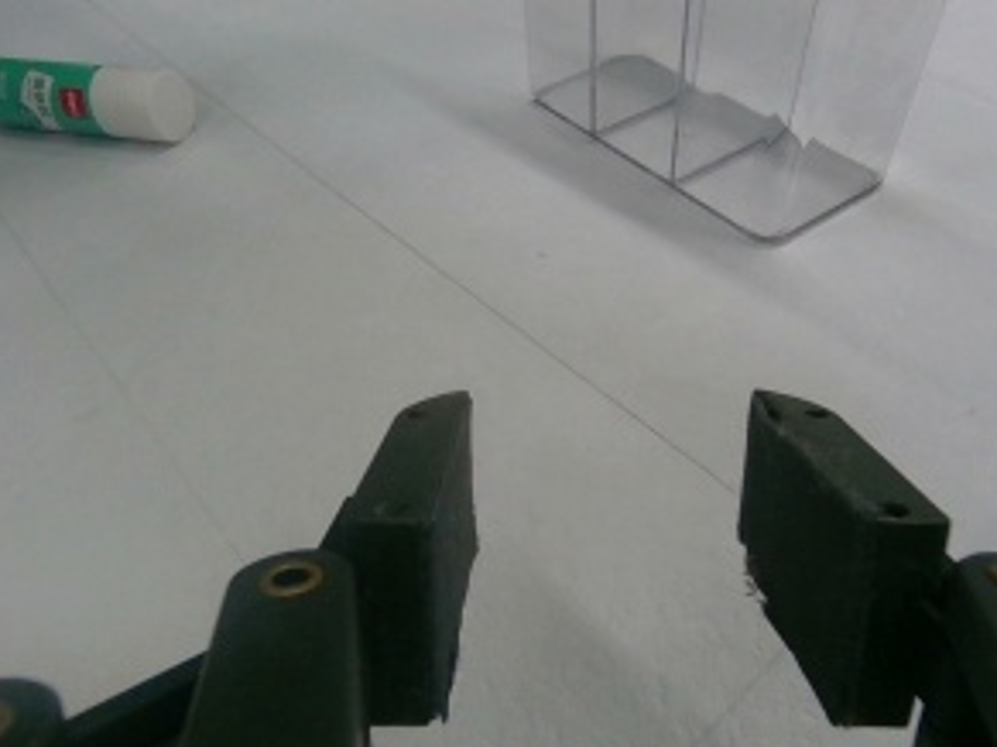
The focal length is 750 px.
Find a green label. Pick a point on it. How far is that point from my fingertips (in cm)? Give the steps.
Where the fingertips would meet: at (602, 453), depth ≈ 11.2 cm
Green label: at (29, 94), depth ≈ 27.4 cm
Ahead = object depth − fingertip depth = 27.4 − 11.2 = 16.2 cm
Right of the fingertips ≈ -19.9 cm
Down from the fingertips ≈ -12.4 cm
Total distance = √(ahead² + right² + down²) = √(16.2² + (-19.9)² + (-12.4)²) = 28.5 cm
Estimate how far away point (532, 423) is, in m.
0.185
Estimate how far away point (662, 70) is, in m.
0.223
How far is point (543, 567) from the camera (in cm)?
15.9
